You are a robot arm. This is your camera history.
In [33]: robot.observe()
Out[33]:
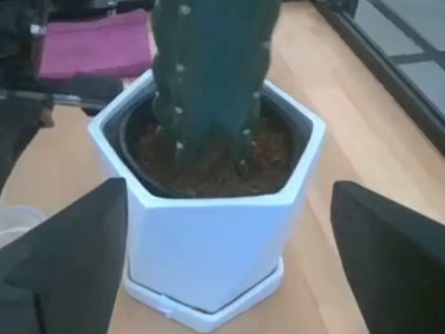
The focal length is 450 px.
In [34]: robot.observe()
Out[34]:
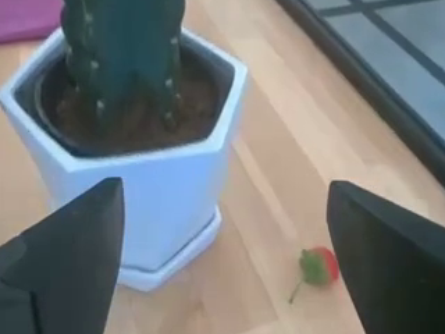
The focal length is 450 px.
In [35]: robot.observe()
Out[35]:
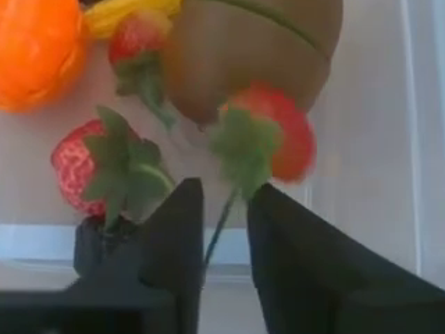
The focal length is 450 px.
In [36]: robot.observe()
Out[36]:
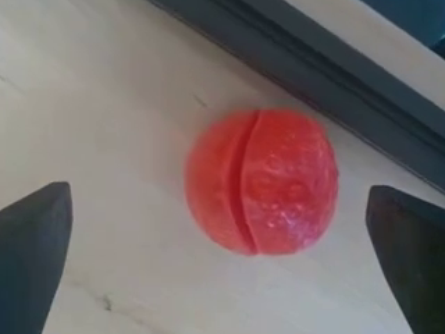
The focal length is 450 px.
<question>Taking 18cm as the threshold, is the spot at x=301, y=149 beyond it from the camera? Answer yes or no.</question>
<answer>No</answer>
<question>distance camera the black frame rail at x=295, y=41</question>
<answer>The distance from the camera to the black frame rail at x=295, y=41 is 13cm.</answer>
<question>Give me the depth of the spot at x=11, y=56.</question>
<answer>The camera sees the spot at x=11, y=56 at a depth of 13cm.</answer>
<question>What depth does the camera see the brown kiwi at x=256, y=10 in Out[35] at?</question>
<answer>The estimated depth of the brown kiwi at x=256, y=10 in Out[35] from the camera is 12cm.</answer>
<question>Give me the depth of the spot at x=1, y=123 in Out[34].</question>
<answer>The image puts the spot at x=1, y=123 in Out[34] at a depth of 40cm.</answer>
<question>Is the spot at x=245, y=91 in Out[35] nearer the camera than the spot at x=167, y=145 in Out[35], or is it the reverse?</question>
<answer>Depth-wise, of the spot at x=245, y=91 in Out[35] and the spot at x=167, y=145 in Out[35], the nearer is the spot at x=245, y=91 in Out[35].</answer>
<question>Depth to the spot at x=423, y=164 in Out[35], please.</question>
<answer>The estimated depth of the spot at x=423, y=164 in Out[35] from the camera is 16cm.</answer>
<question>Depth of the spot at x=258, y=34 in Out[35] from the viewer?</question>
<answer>The camera is separated from the spot at x=258, y=34 in Out[35] by 12cm.</answer>
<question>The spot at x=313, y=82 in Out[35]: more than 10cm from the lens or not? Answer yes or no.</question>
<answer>Yes</answer>
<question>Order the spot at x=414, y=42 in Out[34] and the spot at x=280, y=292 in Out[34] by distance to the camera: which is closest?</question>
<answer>Of the two, the spot at x=414, y=42 in Out[34] and the spot at x=280, y=292 in Out[34], the one nearest the camera is the spot at x=280, y=292 in Out[34].</answer>
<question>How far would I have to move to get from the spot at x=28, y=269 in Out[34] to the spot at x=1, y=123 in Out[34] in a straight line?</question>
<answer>Measured point to point, the spot at x=28, y=269 in Out[34] and the spot at x=1, y=123 in Out[34] are 39cm apart.</answer>
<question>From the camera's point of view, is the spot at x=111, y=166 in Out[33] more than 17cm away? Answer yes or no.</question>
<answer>Yes</answer>
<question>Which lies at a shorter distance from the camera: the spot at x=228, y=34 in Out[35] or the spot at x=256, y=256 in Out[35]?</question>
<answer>In the comparison between the spot at x=228, y=34 in Out[35] and the spot at x=256, y=256 in Out[35], the closer to the camera is the spot at x=256, y=256 in Out[35].</answer>
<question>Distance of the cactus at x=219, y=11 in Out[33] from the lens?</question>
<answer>In camera coordinates, the cactus at x=219, y=11 in Out[33] has a depth of 19cm.</answer>
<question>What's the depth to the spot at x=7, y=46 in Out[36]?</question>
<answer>Measured from the camera, the spot at x=7, y=46 in Out[36] is 13cm away.</answer>
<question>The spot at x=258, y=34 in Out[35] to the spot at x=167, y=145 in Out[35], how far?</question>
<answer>A string stretched from the spot at x=258, y=34 in Out[35] to the spot at x=167, y=145 in Out[35] would measure 6cm.</answer>
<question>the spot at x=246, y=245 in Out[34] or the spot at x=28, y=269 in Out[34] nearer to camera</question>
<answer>Between the spot at x=28, y=269 in Out[34] and the spot at x=246, y=245 in Out[34], the nearer to the camera turns out to be the spot at x=28, y=269 in Out[34].</answer>
